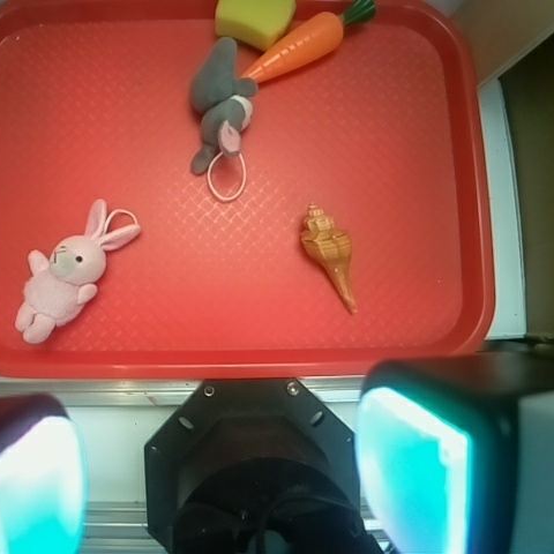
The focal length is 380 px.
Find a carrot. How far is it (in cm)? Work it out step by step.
Location: (300, 44)
Edge pixels: (300, 26), (320, 58)
Span in the image = sqrt((320 - 300)^2 + (58 - 26)^2) = 38 px
Real span ≈ 2.7 cm
Depth = focal length * real span / span in the image = 380 * 2.7 / 38 = 27.0 cm
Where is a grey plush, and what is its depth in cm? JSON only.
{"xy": [223, 103], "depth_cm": 24.7}
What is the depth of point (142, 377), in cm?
26.1
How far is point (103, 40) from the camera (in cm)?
28.6
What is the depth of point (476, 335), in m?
0.268
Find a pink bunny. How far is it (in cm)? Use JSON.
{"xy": [69, 272], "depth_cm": 25.2}
